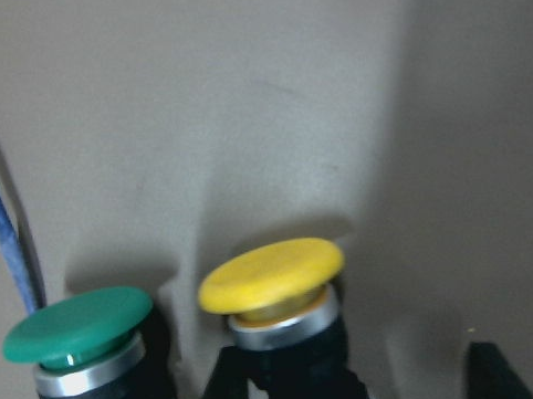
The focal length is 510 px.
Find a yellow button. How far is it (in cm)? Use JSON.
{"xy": [280, 271], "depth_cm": 12.5}
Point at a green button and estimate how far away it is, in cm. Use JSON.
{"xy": [81, 328], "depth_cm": 13.1}
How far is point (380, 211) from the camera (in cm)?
15.0
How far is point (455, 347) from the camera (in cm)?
15.4
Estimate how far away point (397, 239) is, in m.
0.151
